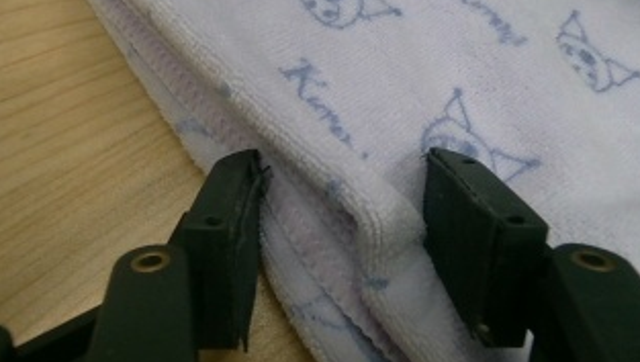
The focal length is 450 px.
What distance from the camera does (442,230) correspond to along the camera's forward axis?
83 mm

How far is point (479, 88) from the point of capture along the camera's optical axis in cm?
10.2

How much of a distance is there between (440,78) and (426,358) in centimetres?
5.9

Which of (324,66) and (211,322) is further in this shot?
(324,66)

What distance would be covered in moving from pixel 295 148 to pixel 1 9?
105 millimetres

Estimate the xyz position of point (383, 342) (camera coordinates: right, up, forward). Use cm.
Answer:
(1.1, -2.8, 8.0)

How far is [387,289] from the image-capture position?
0.261 feet

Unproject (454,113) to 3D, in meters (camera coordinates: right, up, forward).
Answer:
(0.029, 0.015, 0.098)

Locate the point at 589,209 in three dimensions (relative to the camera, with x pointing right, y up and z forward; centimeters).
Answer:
(5.6, -0.6, 9.5)

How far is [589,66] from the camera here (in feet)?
0.39

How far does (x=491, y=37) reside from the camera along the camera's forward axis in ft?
0.36

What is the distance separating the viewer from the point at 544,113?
104mm

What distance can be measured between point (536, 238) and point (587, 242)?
0.03 m

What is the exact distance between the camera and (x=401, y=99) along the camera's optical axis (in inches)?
3.74

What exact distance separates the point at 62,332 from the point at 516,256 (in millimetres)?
66

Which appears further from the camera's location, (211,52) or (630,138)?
(630,138)

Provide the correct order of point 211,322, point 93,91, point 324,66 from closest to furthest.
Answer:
point 211,322, point 324,66, point 93,91

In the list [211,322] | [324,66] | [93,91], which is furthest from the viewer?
[93,91]

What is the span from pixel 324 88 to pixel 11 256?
0.252 feet

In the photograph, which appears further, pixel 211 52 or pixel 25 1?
pixel 25 1

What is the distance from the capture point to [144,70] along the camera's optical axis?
0.11 metres

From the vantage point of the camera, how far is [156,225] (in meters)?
0.10

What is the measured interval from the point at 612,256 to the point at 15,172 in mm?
121
